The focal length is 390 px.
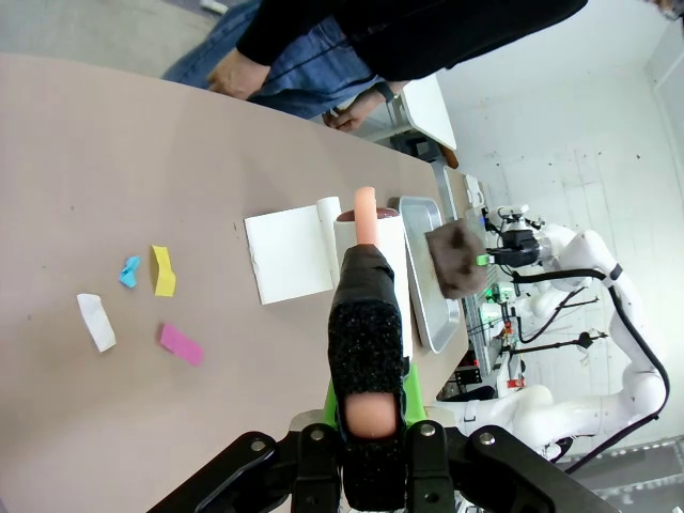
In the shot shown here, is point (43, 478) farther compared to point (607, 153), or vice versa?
point (607, 153)

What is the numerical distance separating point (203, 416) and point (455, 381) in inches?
82.07

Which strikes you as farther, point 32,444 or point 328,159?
point 328,159

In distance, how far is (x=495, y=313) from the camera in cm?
202.8

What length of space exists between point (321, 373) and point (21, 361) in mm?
374

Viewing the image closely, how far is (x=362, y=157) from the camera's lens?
748 millimetres

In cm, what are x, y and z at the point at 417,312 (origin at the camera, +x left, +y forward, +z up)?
(-15.8, 80.6, -10.6)

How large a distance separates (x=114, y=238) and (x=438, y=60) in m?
0.601

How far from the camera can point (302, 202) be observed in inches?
21.71

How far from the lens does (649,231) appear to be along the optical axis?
2.752m

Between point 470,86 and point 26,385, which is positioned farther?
point 470,86

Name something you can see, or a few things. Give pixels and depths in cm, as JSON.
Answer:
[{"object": "lint roller", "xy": [369, 322], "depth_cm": 9.0}]

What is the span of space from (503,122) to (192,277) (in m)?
3.669

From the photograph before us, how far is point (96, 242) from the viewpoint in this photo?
0.926ft

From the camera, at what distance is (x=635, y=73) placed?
2.577m

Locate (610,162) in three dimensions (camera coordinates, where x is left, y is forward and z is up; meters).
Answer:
(-2.447, 2.872, 0.904)

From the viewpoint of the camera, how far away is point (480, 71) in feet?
9.917

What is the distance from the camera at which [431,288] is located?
0.933 metres
